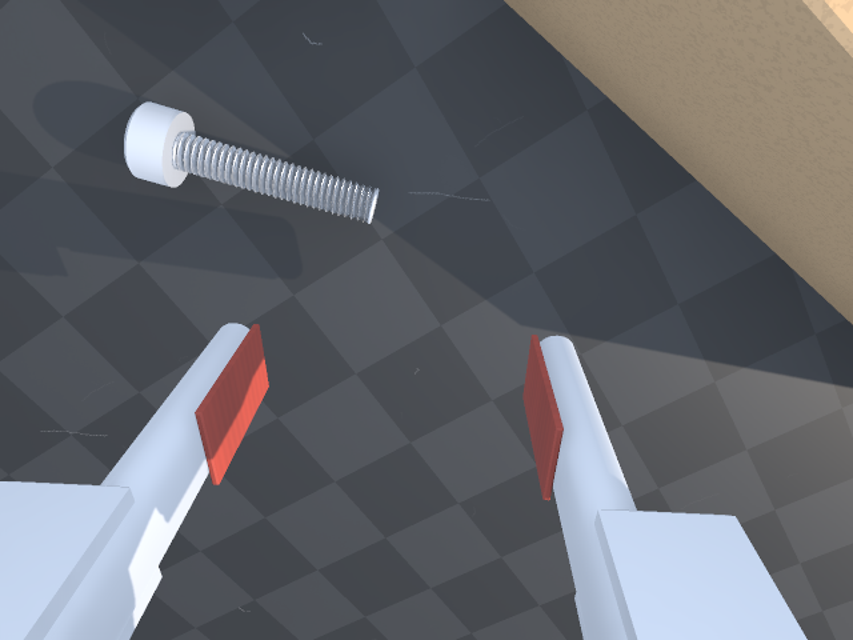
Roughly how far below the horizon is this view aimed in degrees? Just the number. 66
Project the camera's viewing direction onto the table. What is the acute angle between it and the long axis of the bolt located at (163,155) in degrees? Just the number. 74
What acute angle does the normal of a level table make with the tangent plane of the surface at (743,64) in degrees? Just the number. 0
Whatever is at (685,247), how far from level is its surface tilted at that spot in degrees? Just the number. 0
